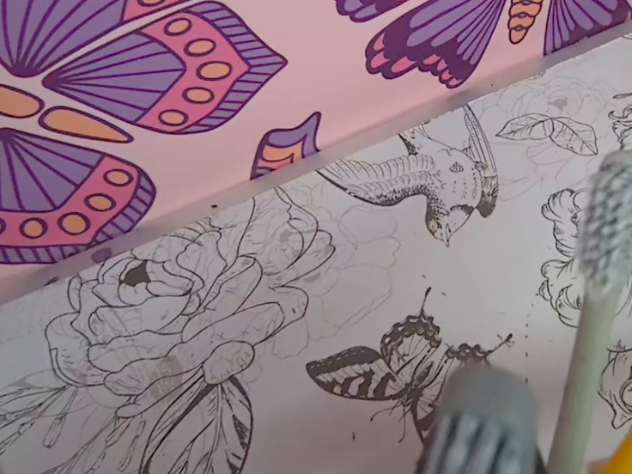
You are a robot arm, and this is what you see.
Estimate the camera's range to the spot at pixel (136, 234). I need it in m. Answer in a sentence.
From where the picture was taken, the spot at pixel (136, 234) is about 0.395 meters away.
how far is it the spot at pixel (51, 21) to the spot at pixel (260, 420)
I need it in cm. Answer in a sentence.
A string stretched from the spot at pixel (51, 21) to the spot at pixel (260, 420) would measure 20.7 centimeters.
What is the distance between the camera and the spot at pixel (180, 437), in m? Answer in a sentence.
The distance from the camera to the spot at pixel (180, 437) is 0.292 meters.
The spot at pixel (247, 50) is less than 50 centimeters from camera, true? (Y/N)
Y
